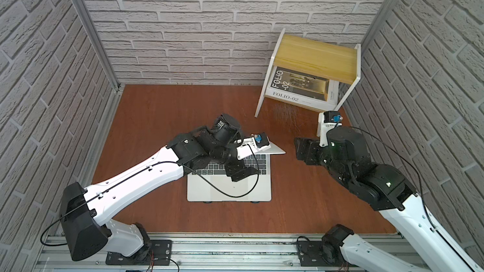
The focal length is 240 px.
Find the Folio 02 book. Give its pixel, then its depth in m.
(287, 83), 0.962 m
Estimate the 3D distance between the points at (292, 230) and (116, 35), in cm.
104.8
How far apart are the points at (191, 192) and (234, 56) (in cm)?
64.1
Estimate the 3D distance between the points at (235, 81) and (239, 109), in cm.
18.4
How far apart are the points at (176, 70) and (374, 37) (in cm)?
90.2
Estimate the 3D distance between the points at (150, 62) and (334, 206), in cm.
99.5
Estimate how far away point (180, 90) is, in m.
1.221
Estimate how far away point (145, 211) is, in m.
0.838
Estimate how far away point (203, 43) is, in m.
1.073
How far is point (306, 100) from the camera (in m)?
0.917
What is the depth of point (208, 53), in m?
1.116
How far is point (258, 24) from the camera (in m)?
0.999
